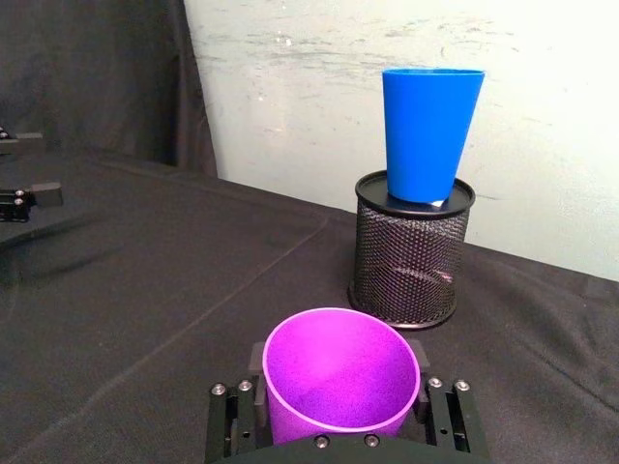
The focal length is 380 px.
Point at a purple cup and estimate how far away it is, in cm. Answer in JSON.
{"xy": [342, 372], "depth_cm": 16.6}
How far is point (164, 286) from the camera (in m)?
0.34
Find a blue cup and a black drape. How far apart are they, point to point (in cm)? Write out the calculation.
Blue cup: pixel (428, 101), depth ≈ 22.1 cm
Black drape: pixel (100, 74), depth ≈ 72.8 cm
Difference across the image ≈ 52.5 cm
Depth difference = 72.8 − 22.1 = 50.7 cm
Straight-line distance = √(difference across the image² + depth difference²) = √(52.5² + 50.7²) = 73.0 cm
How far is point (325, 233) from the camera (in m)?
0.42
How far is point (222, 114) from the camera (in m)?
0.93
